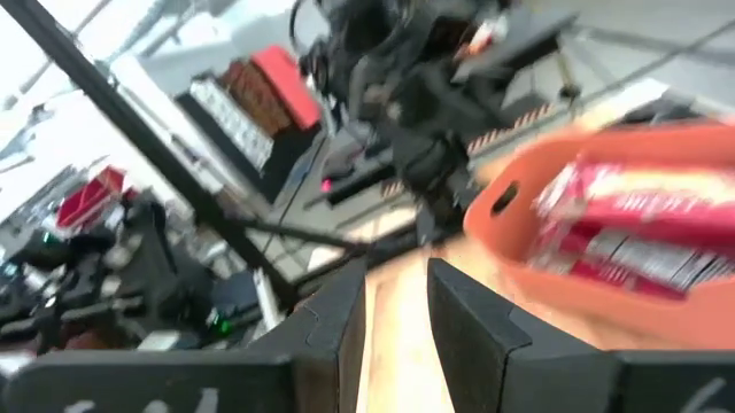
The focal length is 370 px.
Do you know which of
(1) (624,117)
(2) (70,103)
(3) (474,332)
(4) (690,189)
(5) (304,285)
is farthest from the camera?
(2) (70,103)

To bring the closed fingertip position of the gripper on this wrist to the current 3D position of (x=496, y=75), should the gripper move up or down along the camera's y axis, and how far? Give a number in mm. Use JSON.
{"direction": "up", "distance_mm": 157}

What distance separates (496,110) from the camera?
1.088 feet

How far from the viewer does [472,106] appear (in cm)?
31.4

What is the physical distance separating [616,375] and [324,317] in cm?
4.6

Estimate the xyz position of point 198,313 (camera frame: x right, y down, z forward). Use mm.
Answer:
(-361, 230, 804)

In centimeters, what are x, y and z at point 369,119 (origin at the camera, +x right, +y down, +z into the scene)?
(0.5, -8.3, 34.7)

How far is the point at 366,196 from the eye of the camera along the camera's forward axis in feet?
3.17

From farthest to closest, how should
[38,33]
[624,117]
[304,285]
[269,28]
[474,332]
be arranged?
1. [269,28]
2. [304,285]
3. [624,117]
4. [38,33]
5. [474,332]

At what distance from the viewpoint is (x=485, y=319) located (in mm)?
68

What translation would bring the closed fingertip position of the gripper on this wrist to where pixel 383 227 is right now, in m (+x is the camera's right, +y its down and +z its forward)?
(0.028, 0.022, 0.661)

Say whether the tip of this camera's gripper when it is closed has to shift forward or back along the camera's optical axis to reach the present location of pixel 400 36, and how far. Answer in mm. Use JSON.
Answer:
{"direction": "forward", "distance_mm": 253}

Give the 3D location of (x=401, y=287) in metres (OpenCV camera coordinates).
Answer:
(0.060, 0.128, 0.601)

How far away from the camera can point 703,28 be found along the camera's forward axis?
2.19 metres

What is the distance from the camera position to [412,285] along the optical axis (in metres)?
0.59

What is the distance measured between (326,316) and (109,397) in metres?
0.04

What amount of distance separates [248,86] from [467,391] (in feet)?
13.88

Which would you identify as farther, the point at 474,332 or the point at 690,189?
the point at 690,189

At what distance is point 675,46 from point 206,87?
3882 millimetres

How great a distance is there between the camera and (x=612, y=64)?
244.4 cm

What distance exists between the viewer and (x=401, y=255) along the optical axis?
67.1 cm

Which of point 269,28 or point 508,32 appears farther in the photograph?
point 269,28

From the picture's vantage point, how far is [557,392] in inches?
1.80

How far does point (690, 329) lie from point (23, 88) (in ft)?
14.13

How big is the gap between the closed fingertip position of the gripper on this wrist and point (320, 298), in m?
0.04

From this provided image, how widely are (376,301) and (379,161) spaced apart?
0.43m

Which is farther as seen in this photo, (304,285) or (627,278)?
(304,285)
